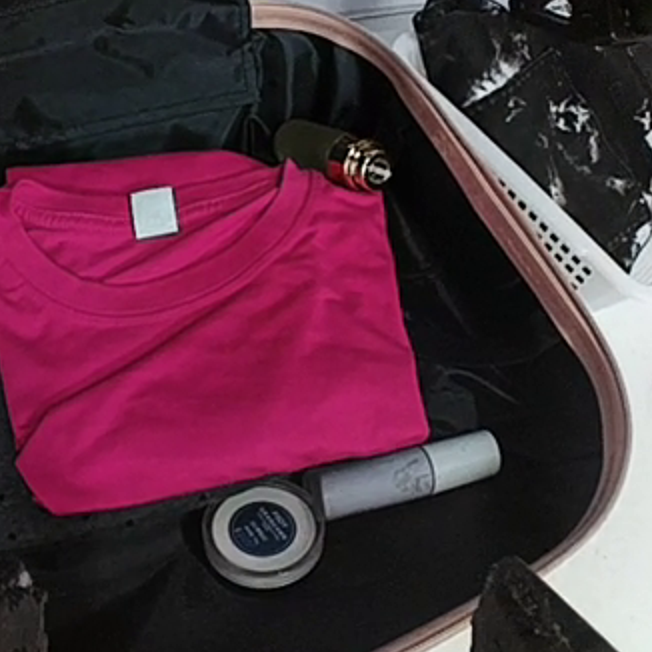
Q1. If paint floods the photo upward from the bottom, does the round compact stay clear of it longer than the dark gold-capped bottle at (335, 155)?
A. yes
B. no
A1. B

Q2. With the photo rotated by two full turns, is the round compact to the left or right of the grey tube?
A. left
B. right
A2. A

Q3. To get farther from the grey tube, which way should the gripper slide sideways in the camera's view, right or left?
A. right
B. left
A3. B

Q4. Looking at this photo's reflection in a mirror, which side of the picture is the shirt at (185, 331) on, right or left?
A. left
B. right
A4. B

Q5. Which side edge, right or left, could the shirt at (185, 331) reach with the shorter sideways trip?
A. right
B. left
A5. B

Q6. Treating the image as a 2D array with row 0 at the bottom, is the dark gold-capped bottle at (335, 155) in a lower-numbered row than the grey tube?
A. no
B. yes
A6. A

